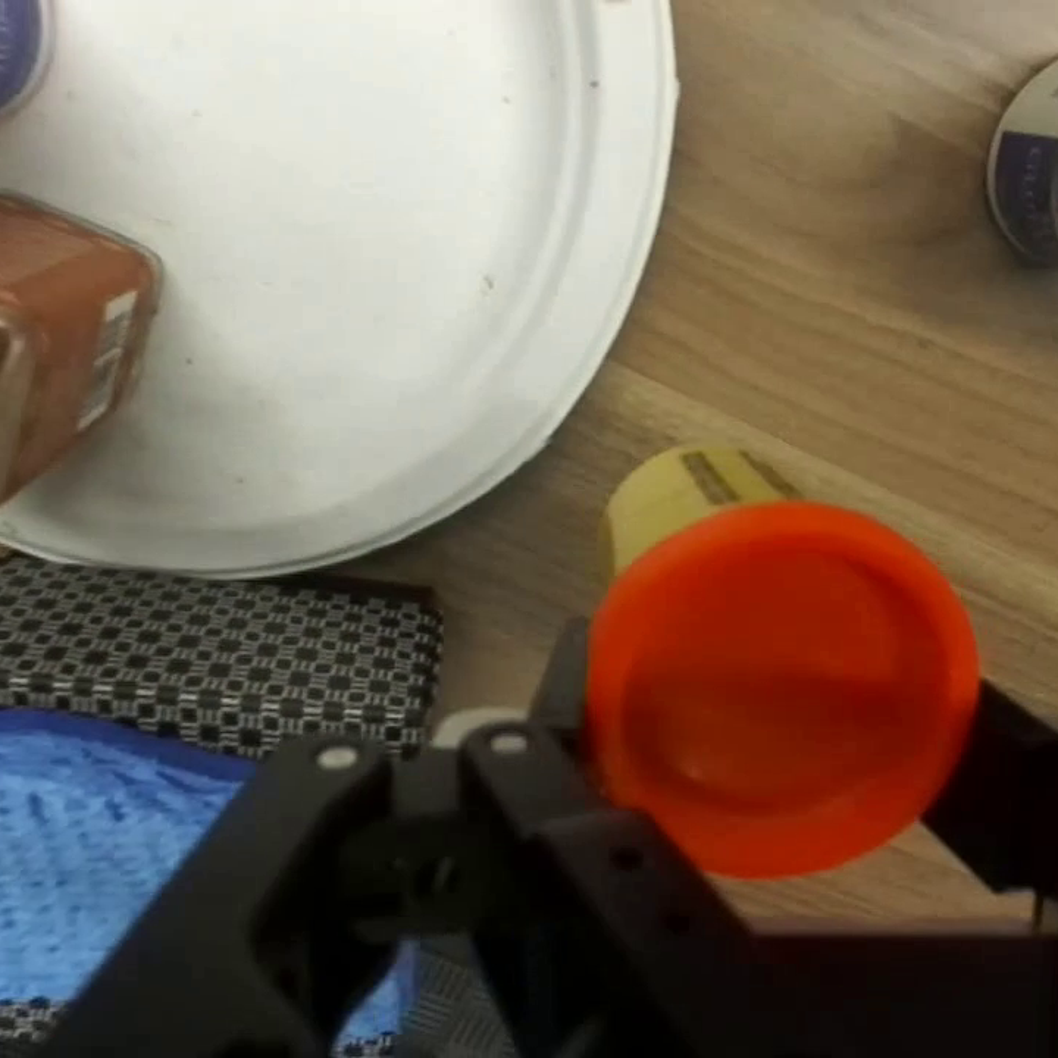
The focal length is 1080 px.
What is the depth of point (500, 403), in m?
0.25
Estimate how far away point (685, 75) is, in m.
0.24
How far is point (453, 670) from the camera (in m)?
0.30
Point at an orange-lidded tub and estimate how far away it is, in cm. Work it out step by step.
Position in the image: (782, 682)
Edge pixels: (588, 691), (979, 691)
Span in the image = 979 - 588 = 391 px
Physical span ≈ 5.0 cm
Depth = focal length * physical span / span in the image = 1080 * 5.0 / 391 = 13.8 cm
